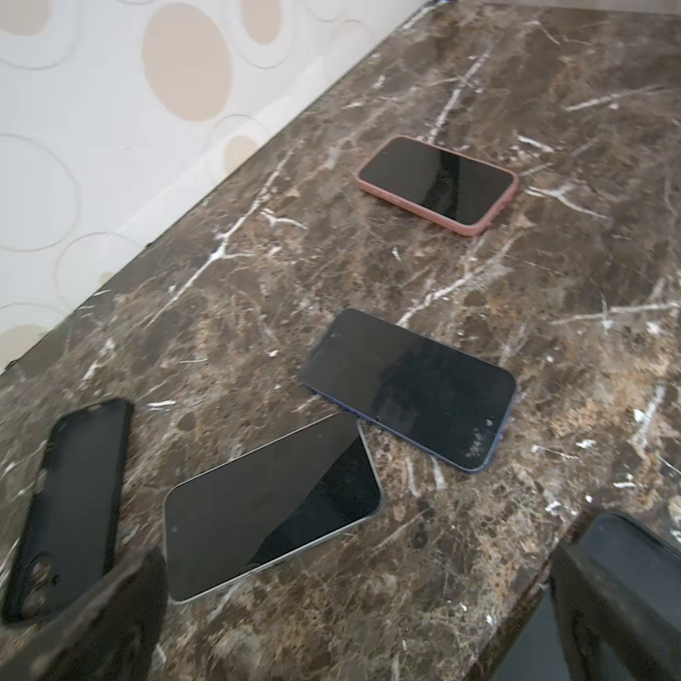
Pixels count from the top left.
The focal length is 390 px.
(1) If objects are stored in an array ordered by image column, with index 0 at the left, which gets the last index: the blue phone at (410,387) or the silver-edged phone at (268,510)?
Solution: the blue phone
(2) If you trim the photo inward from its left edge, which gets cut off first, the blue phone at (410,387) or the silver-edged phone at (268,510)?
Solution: the silver-edged phone
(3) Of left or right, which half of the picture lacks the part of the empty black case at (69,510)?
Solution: right
